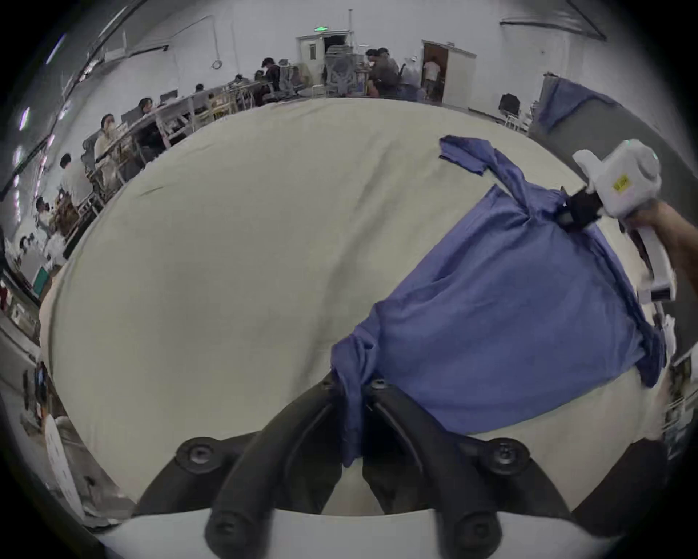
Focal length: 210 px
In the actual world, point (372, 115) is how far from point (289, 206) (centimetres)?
Looks like 50.5 cm.

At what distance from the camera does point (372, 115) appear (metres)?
I'd say 0.485 m.

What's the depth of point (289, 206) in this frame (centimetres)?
21.4 cm, roughly.

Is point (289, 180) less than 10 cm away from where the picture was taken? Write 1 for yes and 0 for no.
0

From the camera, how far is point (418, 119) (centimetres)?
Roughly 49.2 cm from the viewpoint.

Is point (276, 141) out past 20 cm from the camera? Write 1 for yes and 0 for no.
1

